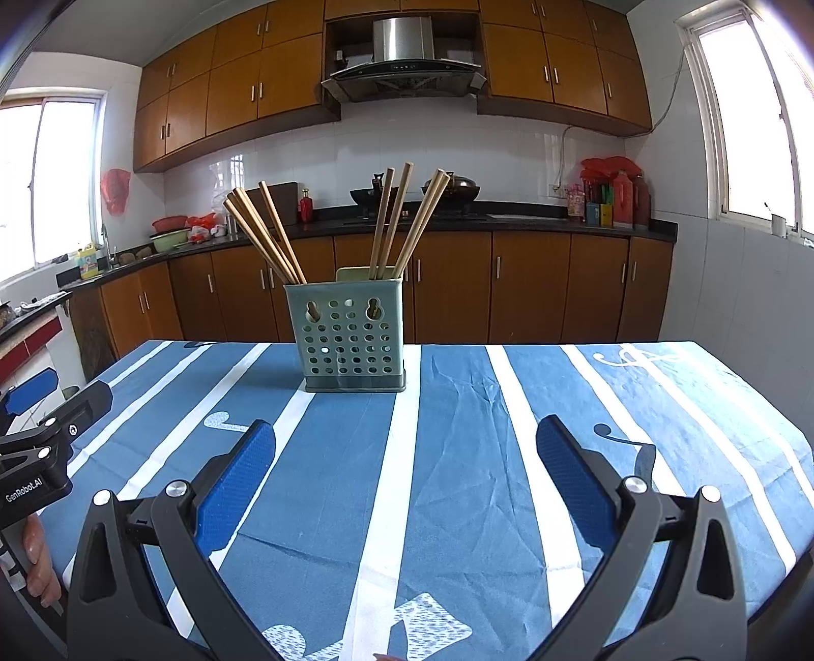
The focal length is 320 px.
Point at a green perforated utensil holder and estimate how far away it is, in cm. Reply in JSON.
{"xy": [349, 322], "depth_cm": 34.5}
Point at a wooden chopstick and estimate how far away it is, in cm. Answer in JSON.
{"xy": [439, 182], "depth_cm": 26.9}
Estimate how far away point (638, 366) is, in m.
0.398
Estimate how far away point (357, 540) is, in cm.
19.2
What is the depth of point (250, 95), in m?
1.292
